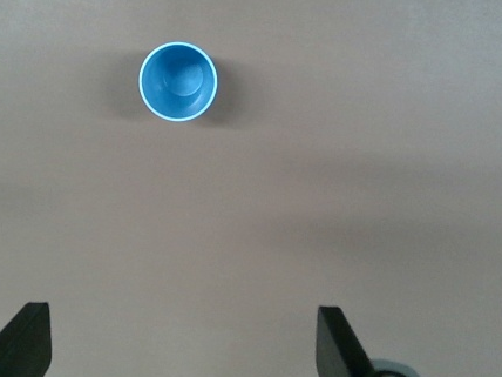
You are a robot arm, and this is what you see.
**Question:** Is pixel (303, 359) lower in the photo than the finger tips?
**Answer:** Yes

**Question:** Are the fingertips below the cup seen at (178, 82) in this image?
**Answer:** Yes

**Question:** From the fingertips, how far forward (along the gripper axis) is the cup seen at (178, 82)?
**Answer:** 40.2 centimetres

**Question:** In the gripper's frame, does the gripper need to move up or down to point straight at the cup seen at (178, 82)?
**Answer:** Up

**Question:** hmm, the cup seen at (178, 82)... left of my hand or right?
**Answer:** Left

